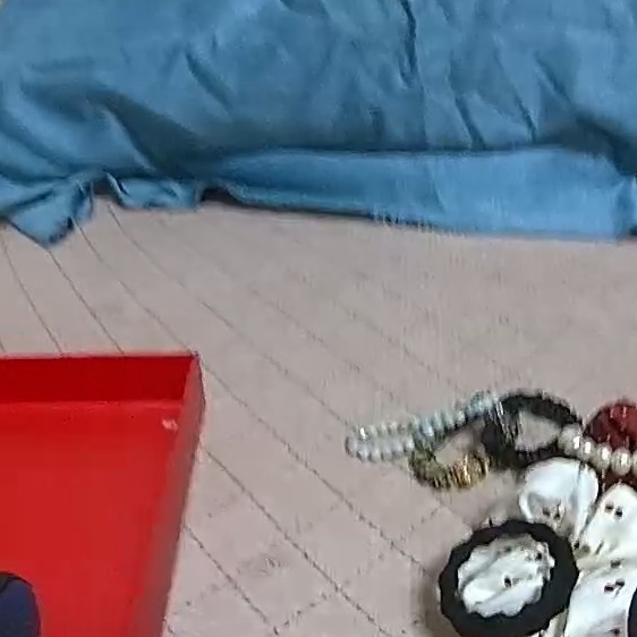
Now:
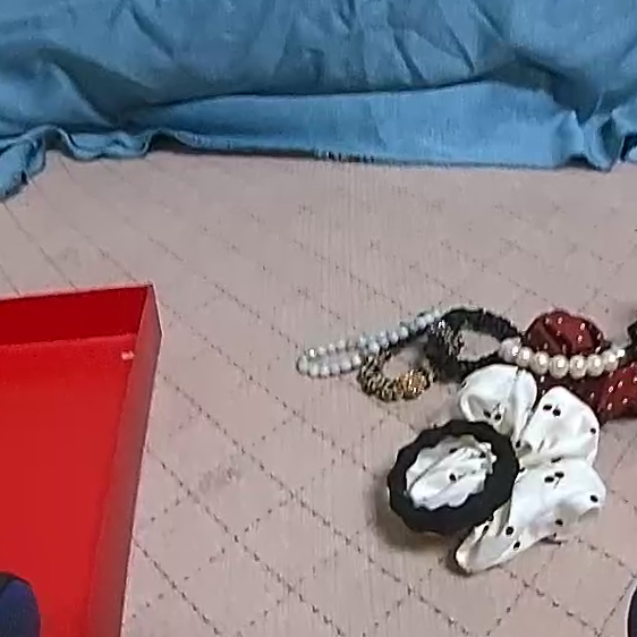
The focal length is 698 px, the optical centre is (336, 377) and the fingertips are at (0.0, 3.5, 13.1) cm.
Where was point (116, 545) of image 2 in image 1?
[148, 622]
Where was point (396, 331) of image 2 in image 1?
[451, 413]
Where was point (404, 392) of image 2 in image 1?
[458, 481]
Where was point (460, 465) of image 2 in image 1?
[516, 567]
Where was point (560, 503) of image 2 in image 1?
[618, 613]
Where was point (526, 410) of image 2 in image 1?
[586, 510]
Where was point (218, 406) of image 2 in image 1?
[262, 487]
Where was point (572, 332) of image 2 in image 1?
[636, 425]
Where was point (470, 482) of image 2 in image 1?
[527, 588]
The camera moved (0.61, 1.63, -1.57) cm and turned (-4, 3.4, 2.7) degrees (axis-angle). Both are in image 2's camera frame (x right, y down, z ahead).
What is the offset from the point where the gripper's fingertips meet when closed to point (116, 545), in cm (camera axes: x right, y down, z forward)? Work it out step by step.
Match in image 1: (148, 622)
Lens distortion: too large to triangulate
Depth: about 25.5 cm
Right of the camera: about -8.5 cm
Down from the camera: about 6.5 cm
From the fingertips = (right, down, depth) - fingertips = (-8.5, 6.5, 25.5) - (0.0, 3.5, 13.1) = (-8.5, 3.0, 12.4) cm
Between the fingers? no
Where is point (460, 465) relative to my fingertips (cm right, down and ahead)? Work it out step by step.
Match in image 1: (516, 567)
Lens distortion: too large to triangulate
Depth: about 27.1 cm
Right of the camera = (x - centre x) * depth / focal length = (460 - 336) * 27.1 / 698 = 4.8 cm
Down from the camera = (y - centre y) * depth / focal length = (465 - 377) * 27.1 / 698 = 3.4 cm
From the fingertips = (right, down, depth) - fingertips = (4.8, 3.4, 27.1) - (0.0, 3.5, 13.1) = (4.8, -0.1, 14.0) cm
Between the fingers? no
